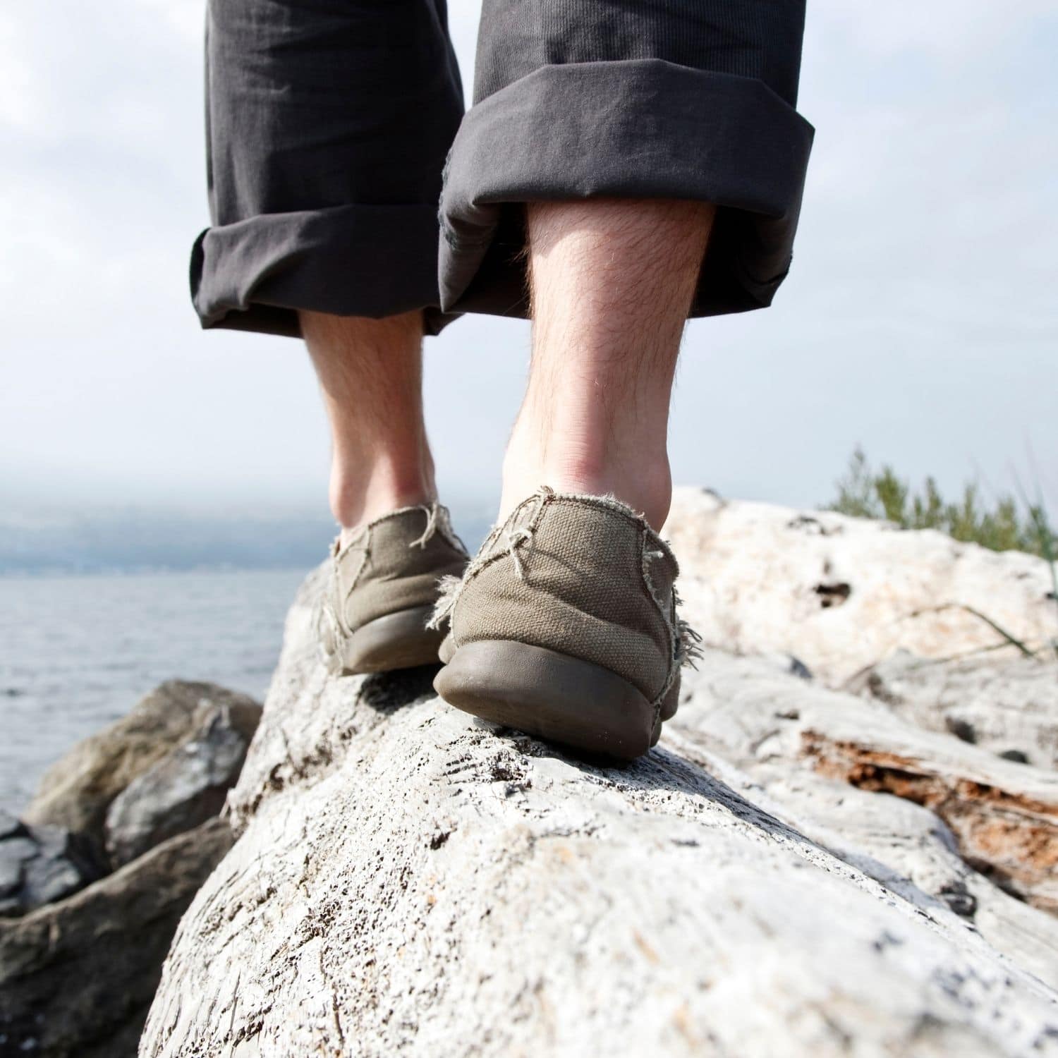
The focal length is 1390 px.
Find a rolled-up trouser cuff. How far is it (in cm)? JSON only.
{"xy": [623, 161], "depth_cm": 70.3}
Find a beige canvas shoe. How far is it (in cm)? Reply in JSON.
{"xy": [568, 625], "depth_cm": 72.3}
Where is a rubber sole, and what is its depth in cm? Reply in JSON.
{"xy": [548, 697], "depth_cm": 70.7}
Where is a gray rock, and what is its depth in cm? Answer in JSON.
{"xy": [129, 753], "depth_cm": 278.0}
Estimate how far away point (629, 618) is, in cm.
73.8
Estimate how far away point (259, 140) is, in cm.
95.2
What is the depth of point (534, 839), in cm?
61.1
